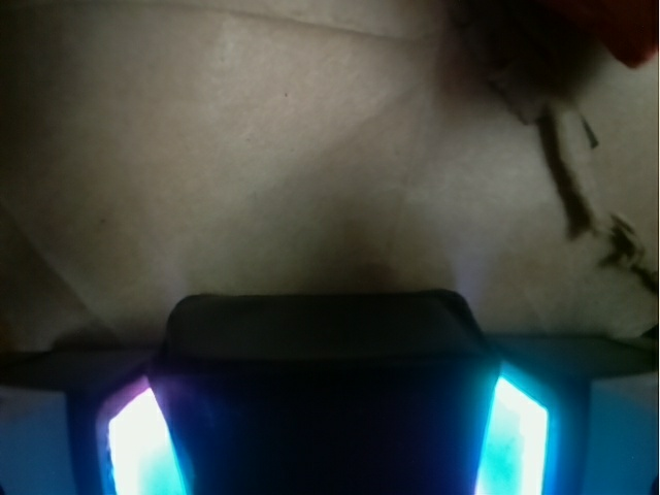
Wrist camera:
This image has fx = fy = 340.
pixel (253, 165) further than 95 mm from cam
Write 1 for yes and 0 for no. 0
